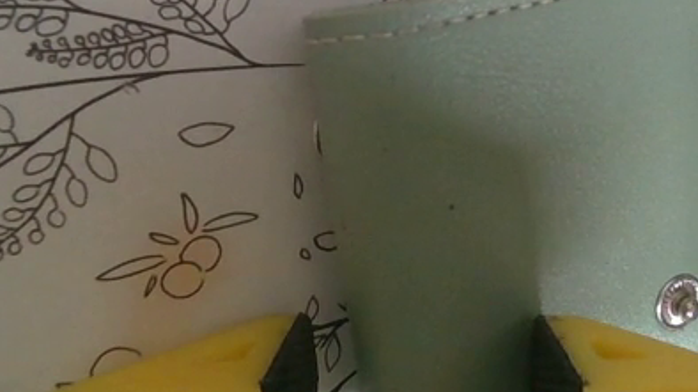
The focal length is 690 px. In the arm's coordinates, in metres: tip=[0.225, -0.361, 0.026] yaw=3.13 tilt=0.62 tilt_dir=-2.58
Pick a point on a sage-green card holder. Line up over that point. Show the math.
Sage-green card holder: at (551, 144)
Spot straight below the gripper: (423, 346)
Gap right in the image ≈ 0.015 m
Gap up in the image ≈ 0.027 m
Image right, in the arm's axes = (cos(yaw), sin(yaw)) = (cos(3.13), sin(3.13)) = (-1.000, 0.012)
Image up, in the arm's axes = (-sin(yaw), cos(yaw)) = (-0.012, -1.000)
Move = gap right * image right + gap up * image up = 0.015 * (-1.000, 0.012) + 0.027 * (-0.012, -1.000) = (-0.015, -0.027) m
Goal = tip + move = (0.225, -0.361) + (-0.015, -0.027) = (0.210, -0.388) m
Distance to move = sqrt((-0.015)^2 + (-0.027)^2) = 0.031 m
Lined up before moving (within 0.02 m)? 0.031 >= 0.02, so no
